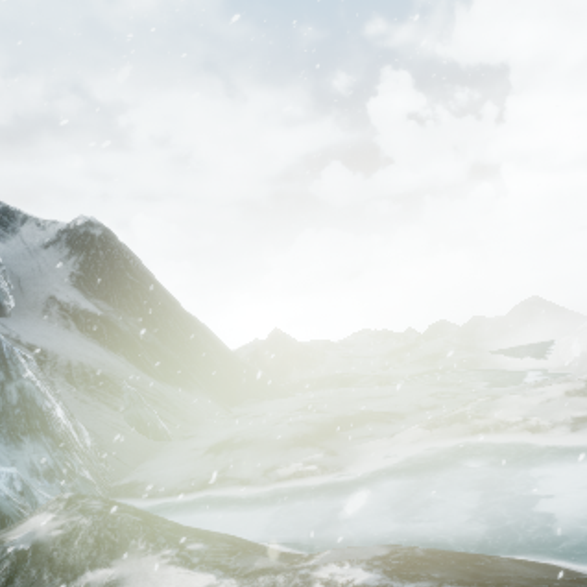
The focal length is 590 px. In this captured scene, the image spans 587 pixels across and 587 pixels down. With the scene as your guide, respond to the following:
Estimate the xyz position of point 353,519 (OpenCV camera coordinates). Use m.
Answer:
(1.13, 4.17, 10.59)

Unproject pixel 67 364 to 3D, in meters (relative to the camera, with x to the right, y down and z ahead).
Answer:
(-7.74, 2.57, 21.37)

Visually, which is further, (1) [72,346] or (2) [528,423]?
(1) [72,346]

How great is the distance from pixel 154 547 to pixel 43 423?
8680 mm

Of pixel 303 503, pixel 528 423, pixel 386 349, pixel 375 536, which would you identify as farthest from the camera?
pixel 386 349

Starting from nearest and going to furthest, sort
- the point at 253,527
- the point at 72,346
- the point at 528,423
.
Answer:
1. the point at 253,527
2. the point at 528,423
3. the point at 72,346

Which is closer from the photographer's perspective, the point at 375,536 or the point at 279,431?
the point at 375,536

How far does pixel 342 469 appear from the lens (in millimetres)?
13235

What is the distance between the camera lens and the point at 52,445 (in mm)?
14578

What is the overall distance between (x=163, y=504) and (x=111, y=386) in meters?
8.69

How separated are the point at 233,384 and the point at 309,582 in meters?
23.5

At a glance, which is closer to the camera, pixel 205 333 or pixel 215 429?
pixel 215 429

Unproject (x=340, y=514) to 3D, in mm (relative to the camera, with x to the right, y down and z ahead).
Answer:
(935, 4234, 11043)

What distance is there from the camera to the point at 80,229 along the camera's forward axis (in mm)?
30329

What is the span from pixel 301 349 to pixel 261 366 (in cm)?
329

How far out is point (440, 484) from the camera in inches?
461

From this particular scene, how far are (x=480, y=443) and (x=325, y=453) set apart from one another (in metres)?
3.87

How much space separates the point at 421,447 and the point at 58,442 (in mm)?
8896

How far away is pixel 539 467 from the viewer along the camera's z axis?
37.5 feet

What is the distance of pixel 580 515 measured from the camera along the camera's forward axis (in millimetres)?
8727

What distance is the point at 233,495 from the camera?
13.1 metres

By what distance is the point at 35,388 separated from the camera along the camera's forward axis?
15.7m

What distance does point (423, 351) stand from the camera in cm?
4290
